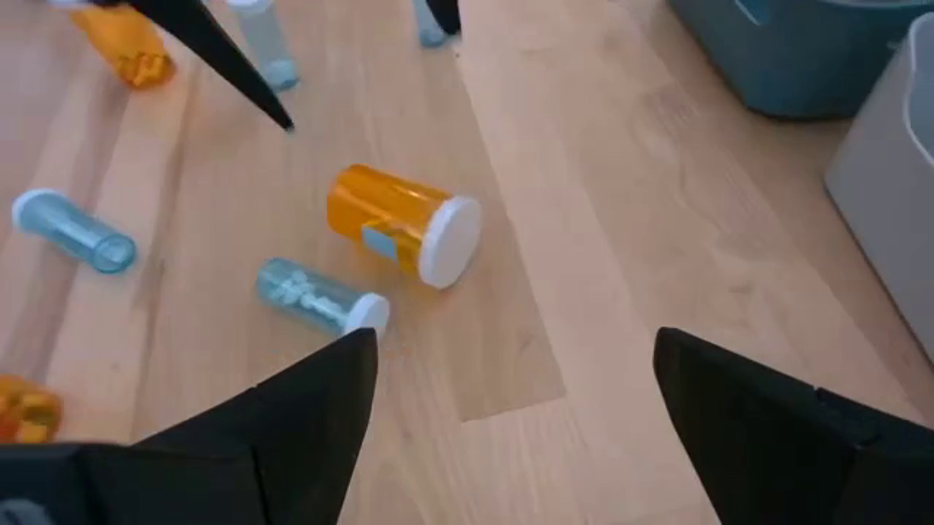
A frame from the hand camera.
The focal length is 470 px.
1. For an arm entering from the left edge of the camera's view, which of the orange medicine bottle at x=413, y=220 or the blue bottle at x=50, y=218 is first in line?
The blue bottle
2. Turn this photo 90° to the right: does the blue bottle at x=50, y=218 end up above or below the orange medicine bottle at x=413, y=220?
Above
